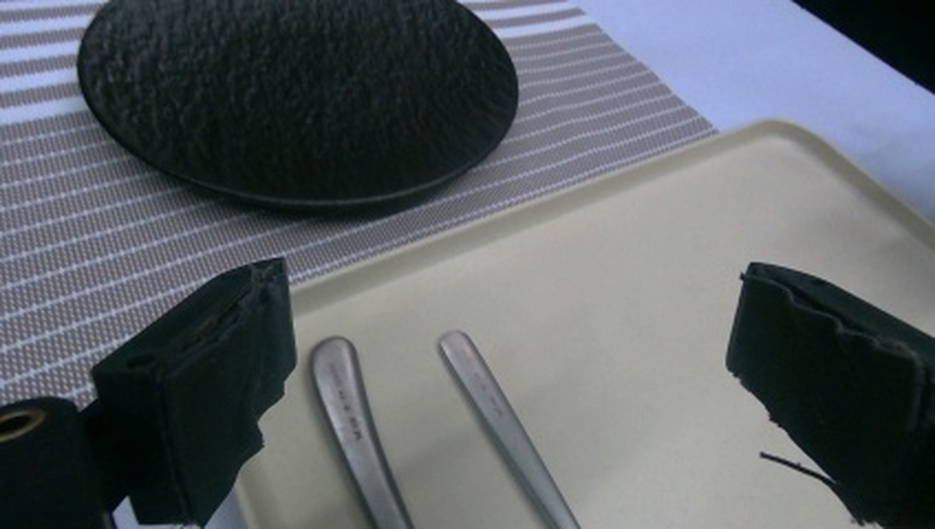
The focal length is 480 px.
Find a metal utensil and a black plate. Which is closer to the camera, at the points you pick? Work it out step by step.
Metal utensil: at (459, 351), depth: about 18.6 cm
Black plate: at (320, 104), depth: about 24.4 cm
Compare the depths: 18.6 < 24.4
Answer: metal utensil
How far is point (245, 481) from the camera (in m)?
0.142
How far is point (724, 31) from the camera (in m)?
0.406
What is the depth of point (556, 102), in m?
0.298
